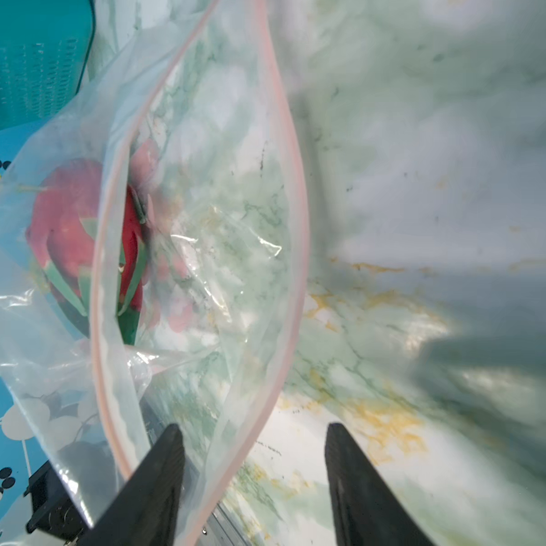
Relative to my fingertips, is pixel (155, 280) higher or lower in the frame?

higher

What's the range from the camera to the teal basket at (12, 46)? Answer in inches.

9.3

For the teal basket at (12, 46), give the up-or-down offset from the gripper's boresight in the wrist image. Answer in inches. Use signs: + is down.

-4.9

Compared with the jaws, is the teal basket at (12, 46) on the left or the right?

left

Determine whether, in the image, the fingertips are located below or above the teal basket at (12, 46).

below

